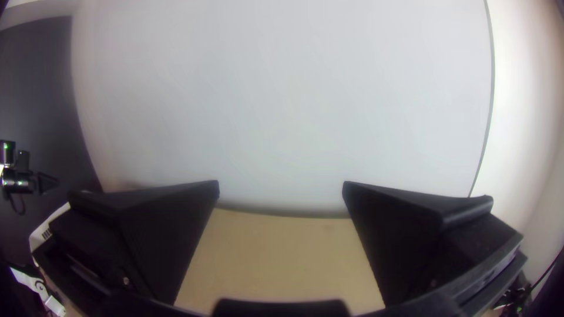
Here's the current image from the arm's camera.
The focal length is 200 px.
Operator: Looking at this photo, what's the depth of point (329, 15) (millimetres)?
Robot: 474 mm
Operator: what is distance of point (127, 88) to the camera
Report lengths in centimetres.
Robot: 71.3 cm
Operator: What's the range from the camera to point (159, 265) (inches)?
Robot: 2.0 in
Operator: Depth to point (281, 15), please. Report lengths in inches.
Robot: 19.7 in
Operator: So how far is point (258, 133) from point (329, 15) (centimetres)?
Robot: 41.4 cm
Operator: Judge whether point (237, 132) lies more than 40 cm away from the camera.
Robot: yes
